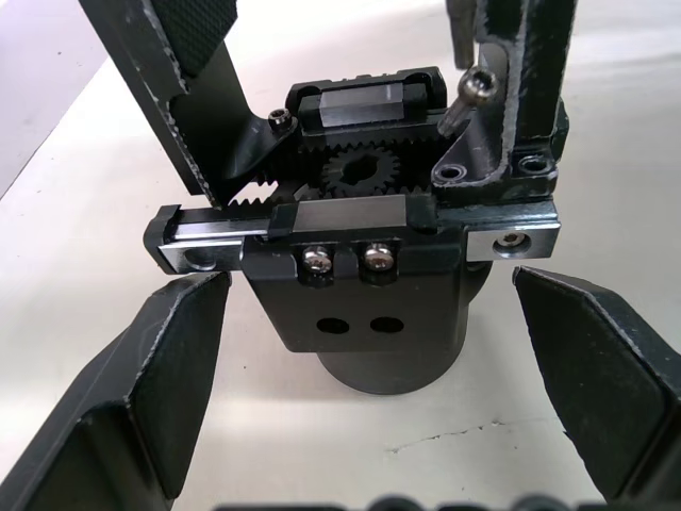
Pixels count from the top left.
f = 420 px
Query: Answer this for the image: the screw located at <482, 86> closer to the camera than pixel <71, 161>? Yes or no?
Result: yes
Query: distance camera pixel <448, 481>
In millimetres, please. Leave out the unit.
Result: 95
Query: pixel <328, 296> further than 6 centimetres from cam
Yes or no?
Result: yes
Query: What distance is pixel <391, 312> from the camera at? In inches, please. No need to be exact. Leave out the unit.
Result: 3
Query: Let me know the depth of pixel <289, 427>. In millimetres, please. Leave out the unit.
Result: 110
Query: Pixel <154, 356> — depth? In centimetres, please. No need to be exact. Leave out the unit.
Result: 7
